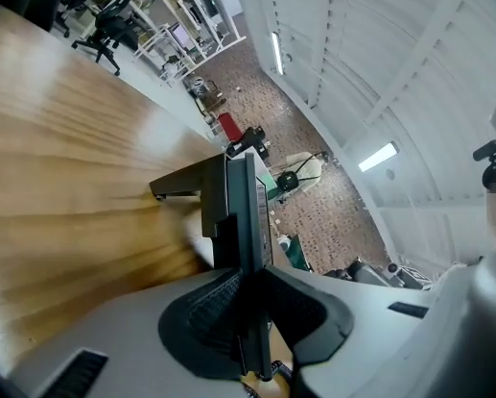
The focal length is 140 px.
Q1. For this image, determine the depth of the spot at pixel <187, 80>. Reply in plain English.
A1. From the viewpoint of this photo, the spot at pixel <187, 80> is 3.69 meters away.

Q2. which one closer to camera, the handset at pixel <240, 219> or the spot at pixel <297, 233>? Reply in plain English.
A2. Measured from the camera, the closer of the handset at pixel <240, 219> and the spot at pixel <297, 233> is the handset at pixel <240, 219>.

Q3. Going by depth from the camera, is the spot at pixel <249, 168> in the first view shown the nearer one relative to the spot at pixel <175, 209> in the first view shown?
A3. yes

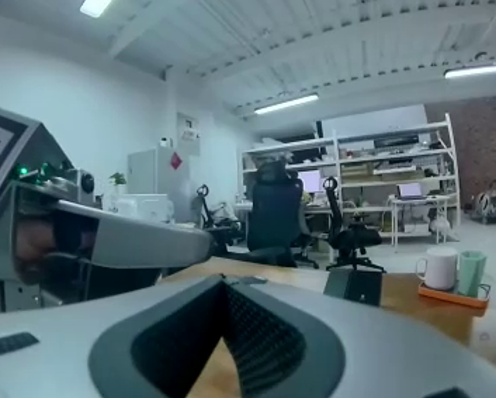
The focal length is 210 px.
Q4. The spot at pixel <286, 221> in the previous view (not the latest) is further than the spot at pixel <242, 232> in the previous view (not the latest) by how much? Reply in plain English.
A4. The spot at pixel <286, 221> in the previous view (not the latest) is more remote from the camera than the spot at pixel <242, 232> in the previous view (not the latest) by 3.23 meters.

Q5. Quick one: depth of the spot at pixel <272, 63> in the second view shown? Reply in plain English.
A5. The camera's distance to the spot at pixel <272, 63> in the second view shown comes out to 2.53 meters.

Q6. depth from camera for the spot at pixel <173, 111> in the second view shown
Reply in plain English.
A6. The z-distance from the camera to the spot at pixel <173, 111> in the second view shown is 2.64 meters.

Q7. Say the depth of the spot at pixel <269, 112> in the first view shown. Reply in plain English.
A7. The spot at pixel <269, 112> in the first view shown sits 3.53 meters from the camera.

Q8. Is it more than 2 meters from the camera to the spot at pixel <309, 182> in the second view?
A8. yes

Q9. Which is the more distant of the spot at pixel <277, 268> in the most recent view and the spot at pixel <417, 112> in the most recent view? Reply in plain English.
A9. Measured from the camera, the farther of the spot at pixel <277, 268> in the most recent view and the spot at pixel <417, 112> in the most recent view is the spot at pixel <417, 112> in the most recent view.

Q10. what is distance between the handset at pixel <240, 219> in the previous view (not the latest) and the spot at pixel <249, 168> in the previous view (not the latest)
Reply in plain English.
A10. The real-world distance between the handset at pixel <240, 219> in the previous view (not the latest) and the spot at pixel <249, 168> in the previous view (not the latest) is approximately 0.04 meters.

